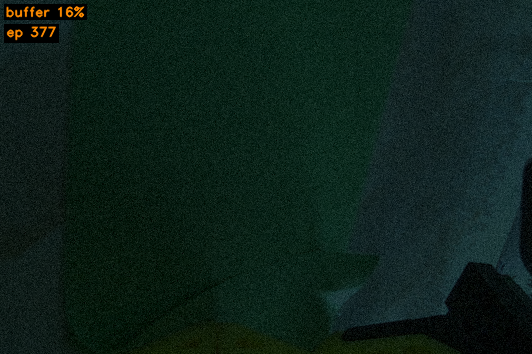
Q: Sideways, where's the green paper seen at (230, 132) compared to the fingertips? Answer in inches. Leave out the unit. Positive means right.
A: 0.1
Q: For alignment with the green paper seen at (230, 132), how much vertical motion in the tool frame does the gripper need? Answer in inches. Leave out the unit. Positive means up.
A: 1.9
